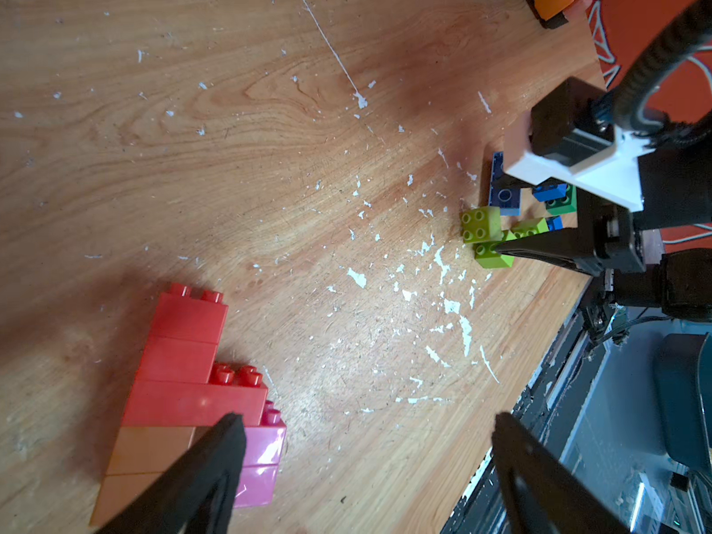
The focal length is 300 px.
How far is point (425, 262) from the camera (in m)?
0.28
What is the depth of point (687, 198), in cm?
20.3
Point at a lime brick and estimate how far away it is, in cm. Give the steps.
Position in the image: (482, 221)
Edge pixels: (462, 227), (500, 223)
Size in pixels = √((500 − 462)² + (227 − 223)²) = 38 px
Physical size ≈ 3.6 cm
Distance from the camera = focal length × physical size ÷ size in pixels = 300 × 3.6 ÷ 38 = 28.4 cm
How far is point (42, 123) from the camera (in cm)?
14.9
